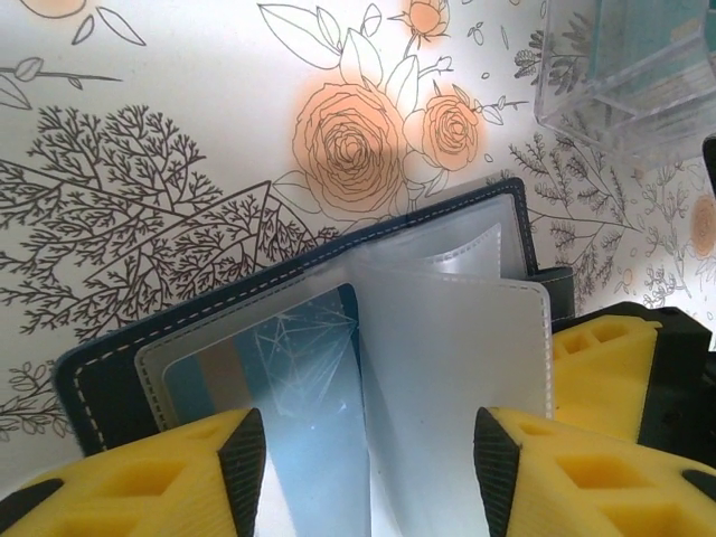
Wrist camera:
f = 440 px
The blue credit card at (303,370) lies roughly 3.5 cm from the fingertips.
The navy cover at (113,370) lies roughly 5.8 cm from the fingertips.
